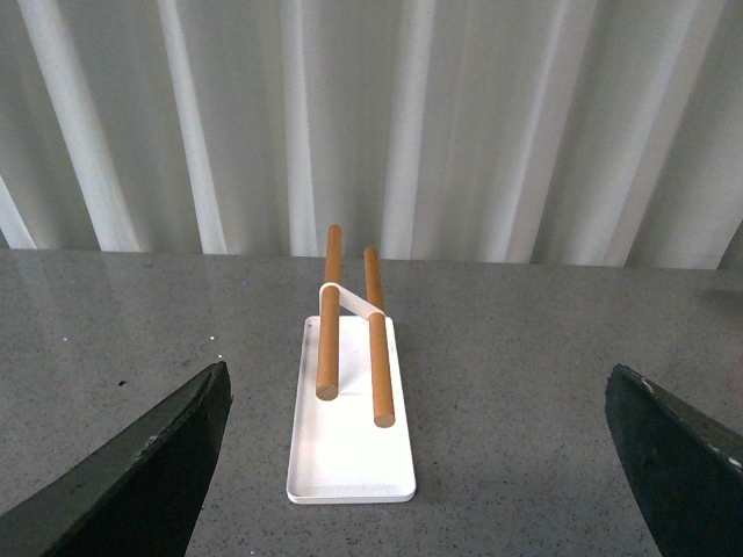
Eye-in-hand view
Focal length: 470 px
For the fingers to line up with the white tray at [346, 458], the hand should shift 3 cm left.
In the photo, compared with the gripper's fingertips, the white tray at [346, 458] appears lower.
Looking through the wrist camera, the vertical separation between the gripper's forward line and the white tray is 26 cm down.
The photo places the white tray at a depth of 40 cm.
